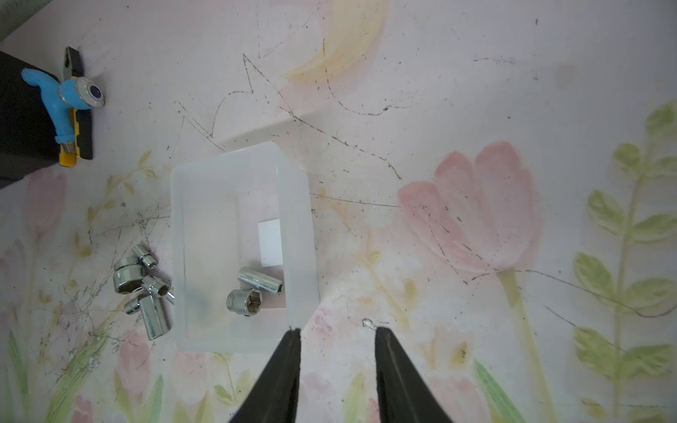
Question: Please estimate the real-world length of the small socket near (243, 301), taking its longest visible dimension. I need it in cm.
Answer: approximately 3.4cm

